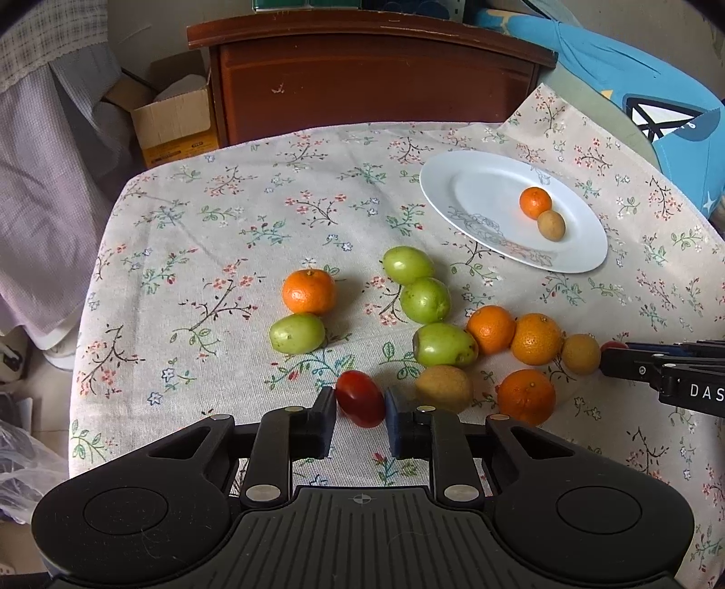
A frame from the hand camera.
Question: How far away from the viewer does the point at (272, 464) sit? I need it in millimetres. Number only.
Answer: 72

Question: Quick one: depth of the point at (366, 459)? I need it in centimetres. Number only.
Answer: 15.8

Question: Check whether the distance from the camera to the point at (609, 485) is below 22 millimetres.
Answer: no

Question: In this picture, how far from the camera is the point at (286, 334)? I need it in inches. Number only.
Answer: 7.2

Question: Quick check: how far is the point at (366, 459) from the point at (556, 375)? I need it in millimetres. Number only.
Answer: 133

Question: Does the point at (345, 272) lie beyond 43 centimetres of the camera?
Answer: no

